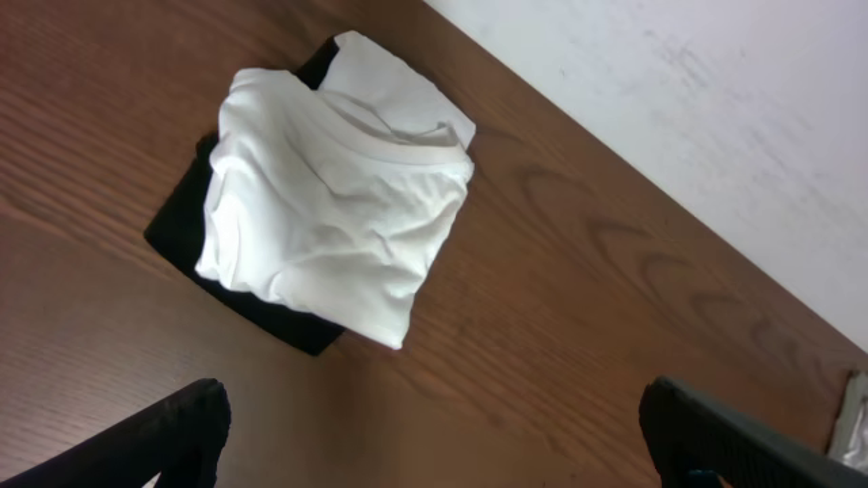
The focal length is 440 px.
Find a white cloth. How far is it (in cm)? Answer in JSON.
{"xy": [342, 164], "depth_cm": 32.7}
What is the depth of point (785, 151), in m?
0.434
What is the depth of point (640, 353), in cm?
53.7
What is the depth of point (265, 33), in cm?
38.5
